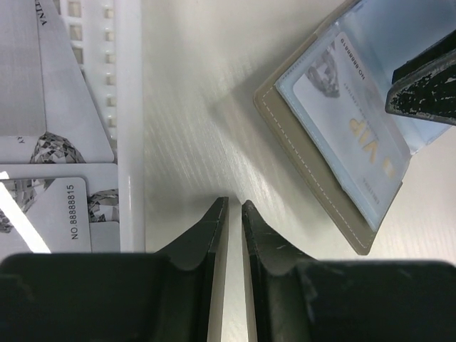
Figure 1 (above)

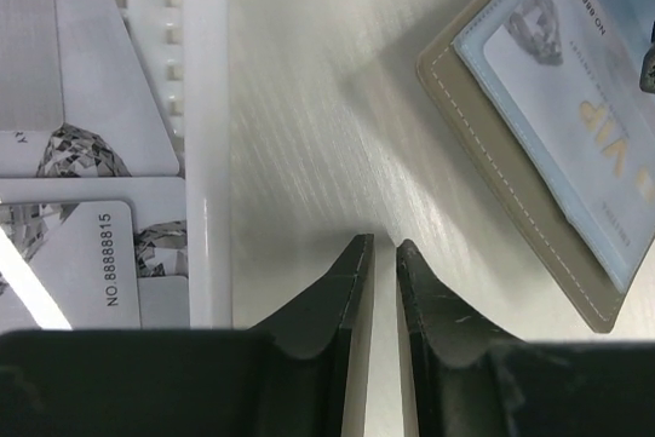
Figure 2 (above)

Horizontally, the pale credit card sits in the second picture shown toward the left.
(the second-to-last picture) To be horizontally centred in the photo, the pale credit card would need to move right.
